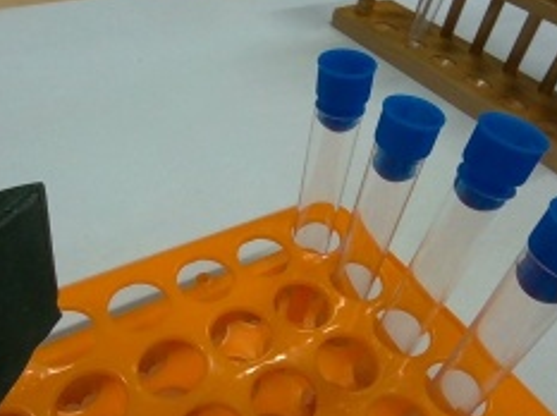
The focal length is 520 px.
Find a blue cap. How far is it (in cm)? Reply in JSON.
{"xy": [505, 147], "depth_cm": 11.3}
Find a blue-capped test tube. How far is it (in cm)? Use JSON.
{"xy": [412, 120], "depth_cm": 13.0}
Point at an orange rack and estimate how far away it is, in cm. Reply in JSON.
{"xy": [237, 374], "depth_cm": 14.3}
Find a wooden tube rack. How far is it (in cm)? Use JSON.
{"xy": [479, 82], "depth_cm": 36.8}
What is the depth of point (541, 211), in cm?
29.0
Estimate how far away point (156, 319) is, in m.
0.15
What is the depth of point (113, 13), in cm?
40.8
